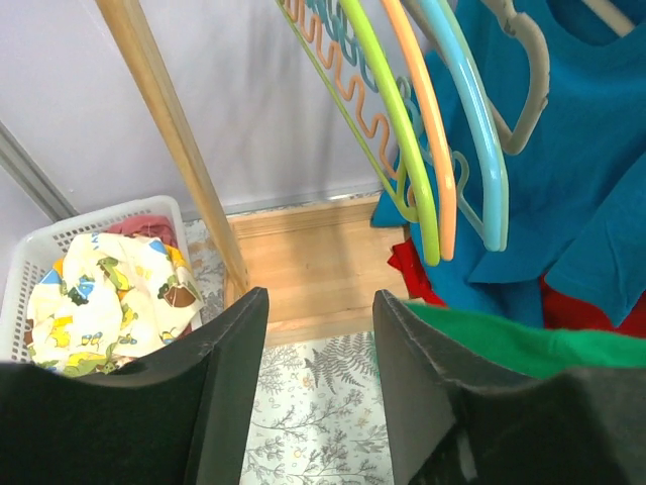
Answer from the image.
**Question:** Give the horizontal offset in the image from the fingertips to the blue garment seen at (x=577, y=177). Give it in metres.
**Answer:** Roughly 0.27 m right.

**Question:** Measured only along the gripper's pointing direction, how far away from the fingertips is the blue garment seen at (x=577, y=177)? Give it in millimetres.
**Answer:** Roughly 241 mm ahead of the tips.

